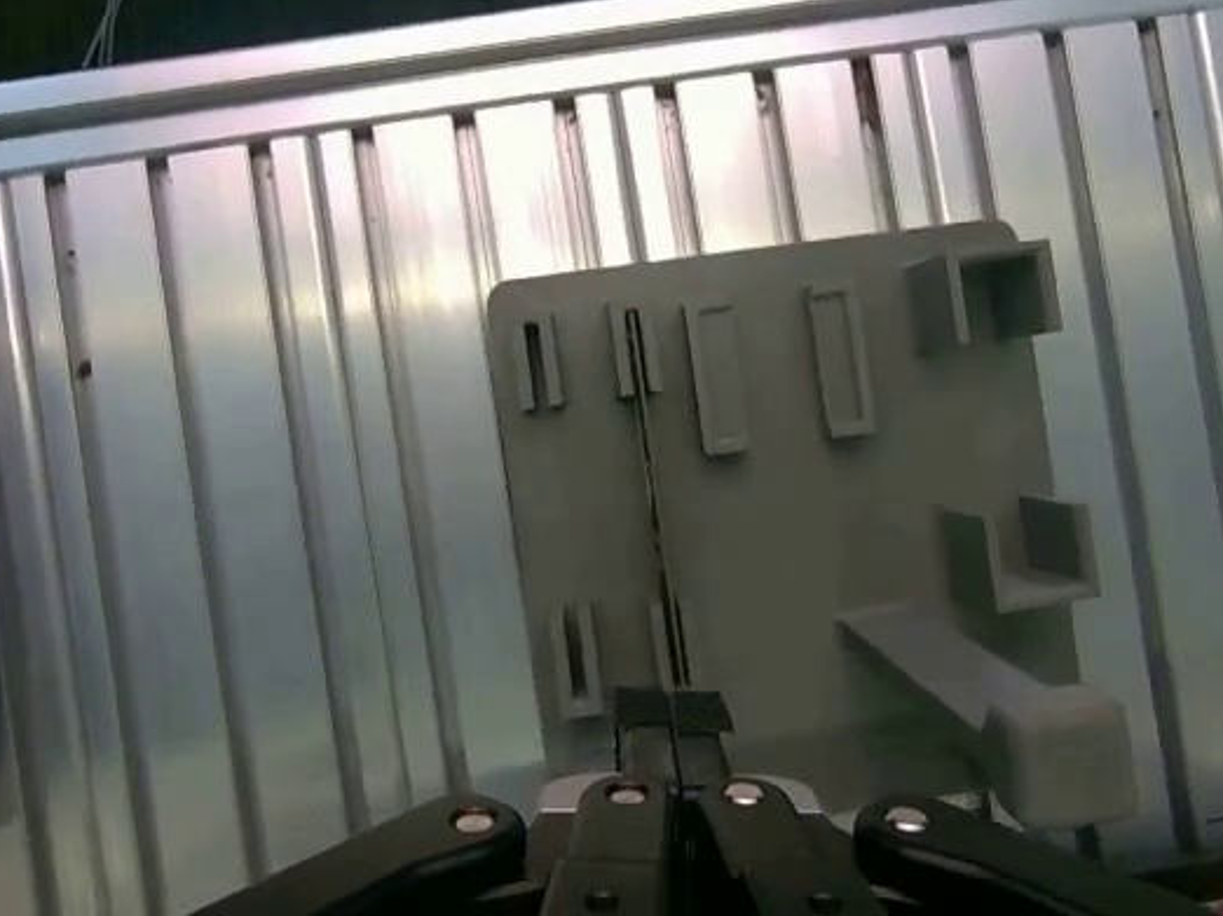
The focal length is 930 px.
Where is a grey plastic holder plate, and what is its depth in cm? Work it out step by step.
Position in the image: (849, 418)
Endpoints: (761, 251), (840, 808)
Apparent size = sqrt((840 - 761)**2 + (808 - 251)**2) = 563 px
Actual size ~ 21.4 cm
Depth = focal length * actual size / apparent size = 930 * 21.4 / 563 = 35.3 cm
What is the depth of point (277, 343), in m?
0.357
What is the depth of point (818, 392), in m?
0.351
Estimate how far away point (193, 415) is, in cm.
35.6
